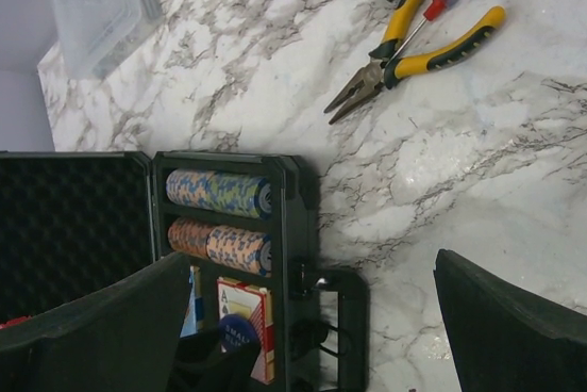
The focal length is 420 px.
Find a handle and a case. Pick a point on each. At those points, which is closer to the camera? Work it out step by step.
Handle: at (402, 68), depth: about 31.5 cm
Case: at (68, 215), depth: about 48.9 cm
Compare the depths: 31.5 < 48.9
Closer to the camera: handle
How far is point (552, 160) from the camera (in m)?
0.27
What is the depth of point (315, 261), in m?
0.40
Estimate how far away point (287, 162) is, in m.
0.36
